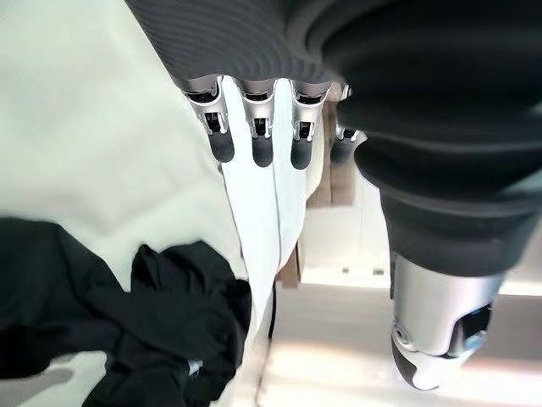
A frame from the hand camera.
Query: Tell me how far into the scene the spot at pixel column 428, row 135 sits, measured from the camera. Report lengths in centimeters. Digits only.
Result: 5.2
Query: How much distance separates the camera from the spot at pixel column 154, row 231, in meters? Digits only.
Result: 0.357
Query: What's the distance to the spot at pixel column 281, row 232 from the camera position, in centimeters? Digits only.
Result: 100.1
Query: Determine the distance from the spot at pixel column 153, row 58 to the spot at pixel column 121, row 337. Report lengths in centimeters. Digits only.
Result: 34.4
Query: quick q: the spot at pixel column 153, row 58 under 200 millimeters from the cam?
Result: nope
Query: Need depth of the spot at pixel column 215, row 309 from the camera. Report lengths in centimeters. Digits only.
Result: 35.9
